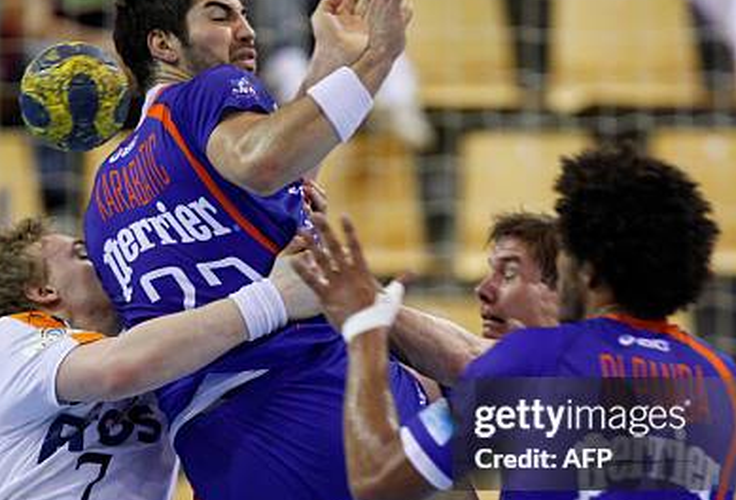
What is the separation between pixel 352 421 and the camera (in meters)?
7.59

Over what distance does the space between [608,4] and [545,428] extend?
13.8 m

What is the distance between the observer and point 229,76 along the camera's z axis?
9.33m

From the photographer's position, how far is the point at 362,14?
30.6 ft

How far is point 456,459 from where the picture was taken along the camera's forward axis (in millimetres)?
7550

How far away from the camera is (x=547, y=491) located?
7.54 metres

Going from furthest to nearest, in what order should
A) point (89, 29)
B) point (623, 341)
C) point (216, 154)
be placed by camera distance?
point (89, 29) → point (216, 154) → point (623, 341)

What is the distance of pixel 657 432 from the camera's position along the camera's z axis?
755 centimetres

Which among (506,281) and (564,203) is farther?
(506,281)

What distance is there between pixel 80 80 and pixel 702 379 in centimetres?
291

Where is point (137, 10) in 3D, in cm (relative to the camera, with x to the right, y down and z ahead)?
(-64, -66, 1018)

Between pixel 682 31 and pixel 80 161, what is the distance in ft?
13.4

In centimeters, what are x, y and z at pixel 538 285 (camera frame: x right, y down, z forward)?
(46, 9, 986)

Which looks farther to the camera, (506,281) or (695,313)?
(695,313)

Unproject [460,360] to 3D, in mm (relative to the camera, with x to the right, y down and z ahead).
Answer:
(244, 292, 9701)

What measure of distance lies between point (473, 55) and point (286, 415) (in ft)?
39.5

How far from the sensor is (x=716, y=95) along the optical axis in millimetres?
21010

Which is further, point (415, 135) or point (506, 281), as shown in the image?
point (415, 135)

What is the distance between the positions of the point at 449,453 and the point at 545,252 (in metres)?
2.42

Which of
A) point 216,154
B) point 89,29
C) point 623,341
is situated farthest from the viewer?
point 89,29

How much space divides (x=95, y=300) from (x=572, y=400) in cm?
279

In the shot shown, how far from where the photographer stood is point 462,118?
803 inches

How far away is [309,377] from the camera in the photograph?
30.8ft
